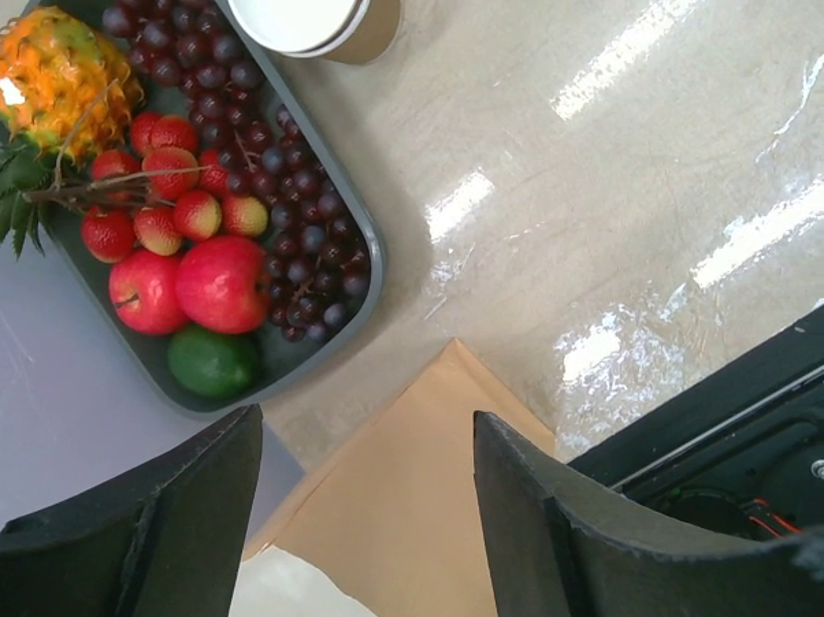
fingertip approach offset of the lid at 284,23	25.3cm
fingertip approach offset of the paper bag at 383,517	1.0cm
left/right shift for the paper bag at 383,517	0.4cm to the right
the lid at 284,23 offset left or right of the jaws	5.4cm to the left
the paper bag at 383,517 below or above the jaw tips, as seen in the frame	below
